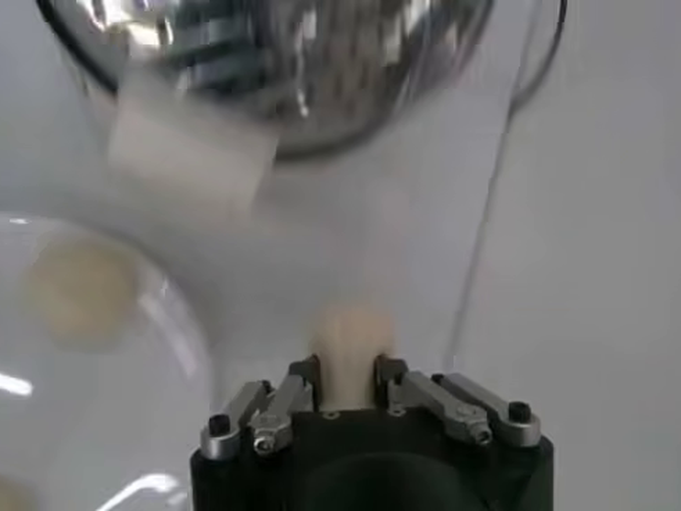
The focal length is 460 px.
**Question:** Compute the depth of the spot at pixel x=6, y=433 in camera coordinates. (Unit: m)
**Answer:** 0.373 m.

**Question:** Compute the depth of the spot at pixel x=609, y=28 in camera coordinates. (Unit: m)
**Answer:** 0.663 m.

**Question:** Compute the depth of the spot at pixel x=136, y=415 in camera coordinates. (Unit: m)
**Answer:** 0.415 m.

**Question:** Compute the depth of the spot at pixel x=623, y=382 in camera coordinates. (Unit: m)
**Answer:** 0.689 m.

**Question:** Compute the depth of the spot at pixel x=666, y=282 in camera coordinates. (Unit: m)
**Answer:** 0.733 m.

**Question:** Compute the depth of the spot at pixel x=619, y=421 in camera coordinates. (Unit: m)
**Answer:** 0.683 m.

